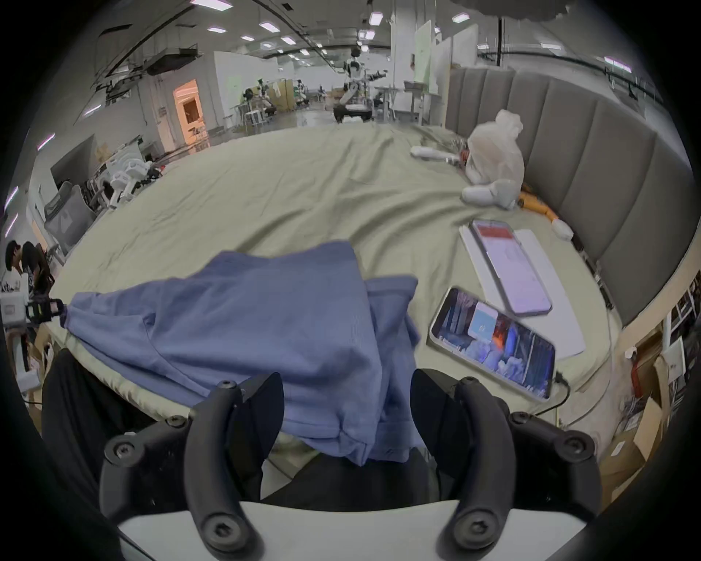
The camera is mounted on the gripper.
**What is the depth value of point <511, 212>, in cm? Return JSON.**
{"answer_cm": 32.6}

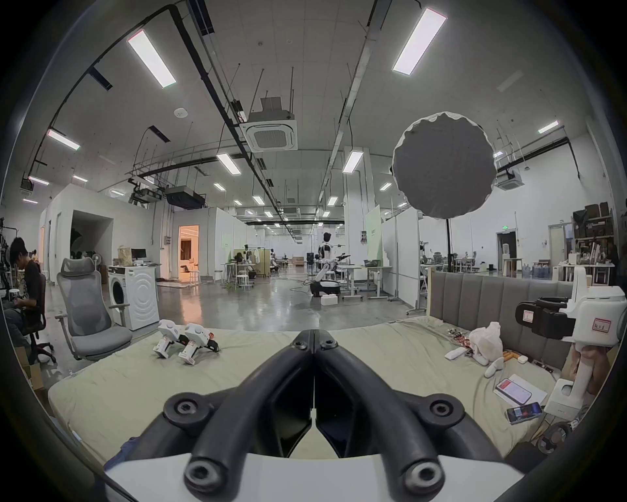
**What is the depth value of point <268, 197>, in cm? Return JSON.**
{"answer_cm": 763.9}

